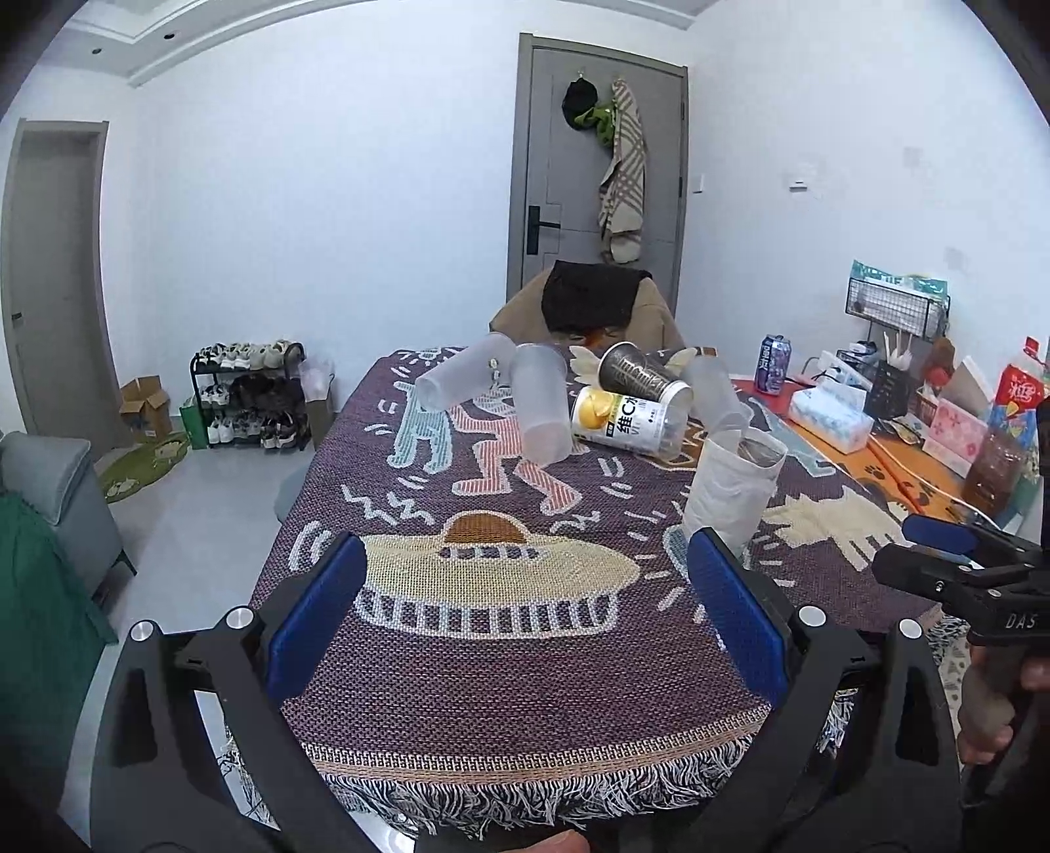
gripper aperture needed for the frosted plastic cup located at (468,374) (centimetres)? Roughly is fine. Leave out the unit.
7
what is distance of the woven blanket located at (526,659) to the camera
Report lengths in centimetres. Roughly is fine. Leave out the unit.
22
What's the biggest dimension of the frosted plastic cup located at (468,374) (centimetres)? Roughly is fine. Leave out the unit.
17
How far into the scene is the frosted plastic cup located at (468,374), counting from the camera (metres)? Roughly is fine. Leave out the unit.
0.56
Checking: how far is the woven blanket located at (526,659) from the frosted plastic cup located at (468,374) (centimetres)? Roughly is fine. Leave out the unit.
40
